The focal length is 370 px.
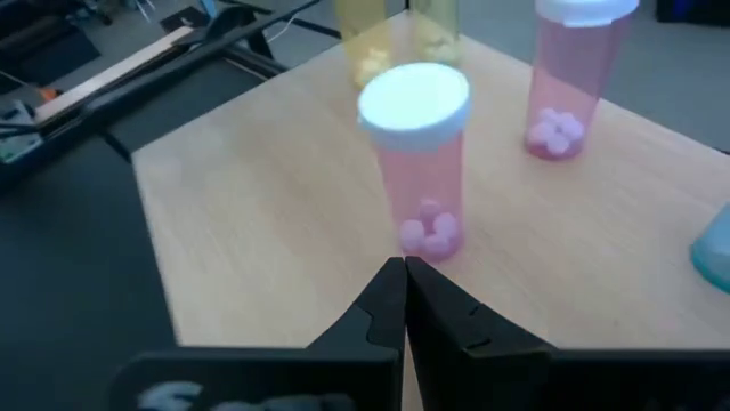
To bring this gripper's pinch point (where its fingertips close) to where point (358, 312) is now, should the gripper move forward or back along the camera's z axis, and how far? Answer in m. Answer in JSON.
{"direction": "back", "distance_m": 0.040}

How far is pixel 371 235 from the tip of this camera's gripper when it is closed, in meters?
0.033

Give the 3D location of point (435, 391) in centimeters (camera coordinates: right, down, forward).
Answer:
(1.4, 3.7, 7.4)

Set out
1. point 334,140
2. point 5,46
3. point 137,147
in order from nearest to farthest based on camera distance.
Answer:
point 334,140, point 137,147, point 5,46

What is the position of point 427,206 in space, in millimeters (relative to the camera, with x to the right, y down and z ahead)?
(18, -1, 109)

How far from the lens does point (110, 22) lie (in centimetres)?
339.4

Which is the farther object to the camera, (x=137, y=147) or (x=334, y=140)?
(x=137, y=147)

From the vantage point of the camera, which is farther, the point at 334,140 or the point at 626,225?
the point at 334,140

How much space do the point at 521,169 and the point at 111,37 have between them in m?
4.034

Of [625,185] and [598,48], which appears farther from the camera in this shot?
[625,185]

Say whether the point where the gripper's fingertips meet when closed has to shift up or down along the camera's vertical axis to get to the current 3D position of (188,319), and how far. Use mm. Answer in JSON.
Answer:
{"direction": "down", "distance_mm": 22}

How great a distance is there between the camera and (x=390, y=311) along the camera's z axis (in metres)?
0.070

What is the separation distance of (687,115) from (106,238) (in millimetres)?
1827

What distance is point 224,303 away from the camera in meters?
0.136

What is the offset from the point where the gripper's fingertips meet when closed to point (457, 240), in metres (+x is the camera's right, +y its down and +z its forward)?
(0.021, -0.007, 0.016)

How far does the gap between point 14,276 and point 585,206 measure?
1.684 ft

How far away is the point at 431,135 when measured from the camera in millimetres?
85

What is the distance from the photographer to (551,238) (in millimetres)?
124

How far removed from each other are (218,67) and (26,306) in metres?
0.395

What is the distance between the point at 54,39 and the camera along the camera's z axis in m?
2.791

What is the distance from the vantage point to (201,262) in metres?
0.150

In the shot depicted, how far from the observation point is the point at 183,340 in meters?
0.130

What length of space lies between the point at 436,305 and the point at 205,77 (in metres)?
0.597

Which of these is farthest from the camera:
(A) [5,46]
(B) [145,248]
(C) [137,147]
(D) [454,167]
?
(A) [5,46]

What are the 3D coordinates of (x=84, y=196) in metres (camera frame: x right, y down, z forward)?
(-0.338, -0.013, 0.439)

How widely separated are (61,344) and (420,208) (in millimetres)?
367

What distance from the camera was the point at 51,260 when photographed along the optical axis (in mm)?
382
